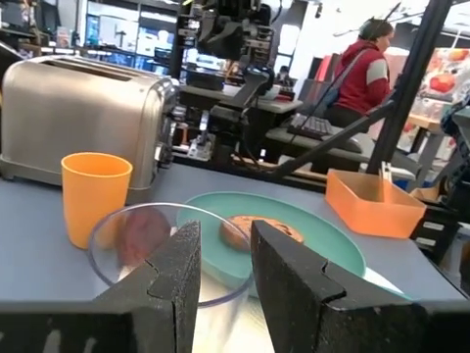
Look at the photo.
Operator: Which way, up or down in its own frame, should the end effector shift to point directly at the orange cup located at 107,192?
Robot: down
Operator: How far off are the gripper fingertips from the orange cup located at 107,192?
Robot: 274mm
